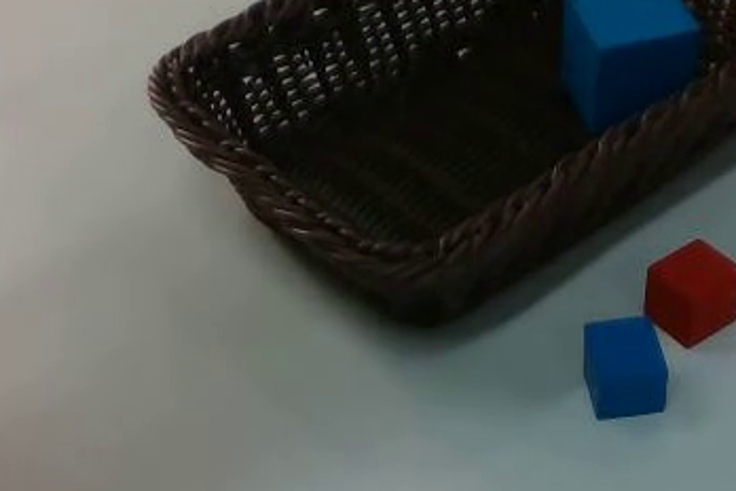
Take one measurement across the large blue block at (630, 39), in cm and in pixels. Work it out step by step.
Actual span ≈ 6.9 cm
Opposite edges: (563, 71), (691, 11)
Span in the image = sqrt((691 - 563)^2 + (71 - 11)^2) = 141 px
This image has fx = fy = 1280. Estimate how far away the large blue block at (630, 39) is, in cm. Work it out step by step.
Depth = focal length * actual span / span in the image = 1280 * 6.9 / 141 = 62.6 cm
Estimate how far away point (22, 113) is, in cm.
67.0
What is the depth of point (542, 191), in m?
0.521
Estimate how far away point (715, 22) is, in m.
0.666
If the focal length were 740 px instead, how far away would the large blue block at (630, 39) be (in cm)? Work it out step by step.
Depth = focal length * actual span / span in the image = 740 * 6.9 / 141 = 36.2 cm
